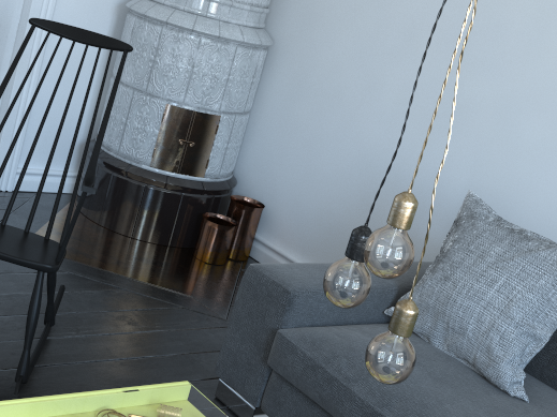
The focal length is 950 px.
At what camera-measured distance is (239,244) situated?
14.9 ft

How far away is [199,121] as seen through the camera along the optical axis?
171 inches

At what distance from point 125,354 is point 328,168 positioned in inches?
59.4

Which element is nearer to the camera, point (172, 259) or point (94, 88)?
point (172, 259)

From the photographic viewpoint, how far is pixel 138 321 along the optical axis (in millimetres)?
3561

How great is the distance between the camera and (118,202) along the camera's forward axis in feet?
14.5

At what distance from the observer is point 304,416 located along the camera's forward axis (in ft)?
9.35

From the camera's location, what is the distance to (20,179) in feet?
10.5

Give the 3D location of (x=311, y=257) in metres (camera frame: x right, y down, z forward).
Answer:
(0.15, 0.23, 4.43)

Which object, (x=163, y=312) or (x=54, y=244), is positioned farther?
(x=163, y=312)

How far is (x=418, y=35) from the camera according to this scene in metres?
4.03

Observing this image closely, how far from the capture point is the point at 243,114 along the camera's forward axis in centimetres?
453

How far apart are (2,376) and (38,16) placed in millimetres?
2048

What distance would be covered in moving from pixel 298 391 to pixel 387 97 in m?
1.68

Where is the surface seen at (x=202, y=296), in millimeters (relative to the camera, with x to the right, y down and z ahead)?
(-323, 369, 3993)

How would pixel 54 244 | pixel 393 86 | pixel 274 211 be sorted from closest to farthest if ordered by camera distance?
pixel 54 244 → pixel 393 86 → pixel 274 211

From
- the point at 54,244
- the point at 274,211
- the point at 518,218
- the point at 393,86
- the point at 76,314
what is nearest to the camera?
the point at 54,244

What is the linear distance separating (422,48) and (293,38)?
2.54 ft

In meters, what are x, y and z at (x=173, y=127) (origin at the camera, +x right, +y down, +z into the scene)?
(-0.49, -0.38, 4.33)

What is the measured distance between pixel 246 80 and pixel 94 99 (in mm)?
839

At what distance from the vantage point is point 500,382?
2.88m

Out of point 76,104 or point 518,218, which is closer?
point 518,218

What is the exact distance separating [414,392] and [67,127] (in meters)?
2.60
